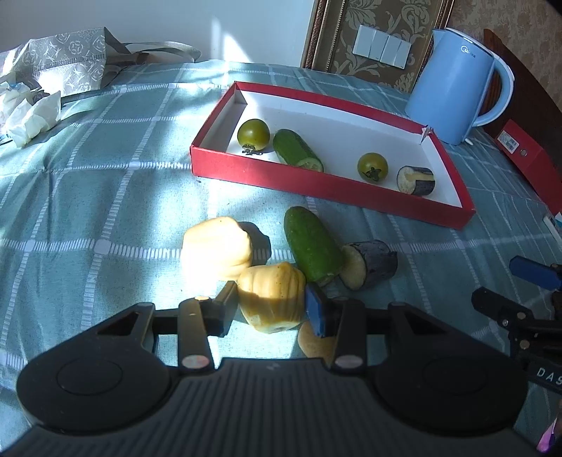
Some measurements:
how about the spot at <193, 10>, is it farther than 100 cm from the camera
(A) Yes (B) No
(B) No
